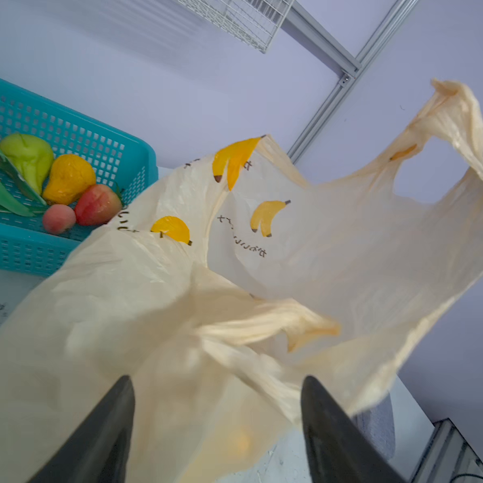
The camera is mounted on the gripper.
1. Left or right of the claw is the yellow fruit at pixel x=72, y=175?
left
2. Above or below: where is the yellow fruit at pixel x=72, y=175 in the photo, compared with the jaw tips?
above
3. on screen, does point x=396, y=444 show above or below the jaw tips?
below
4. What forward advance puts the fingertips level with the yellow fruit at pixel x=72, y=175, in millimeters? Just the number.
351
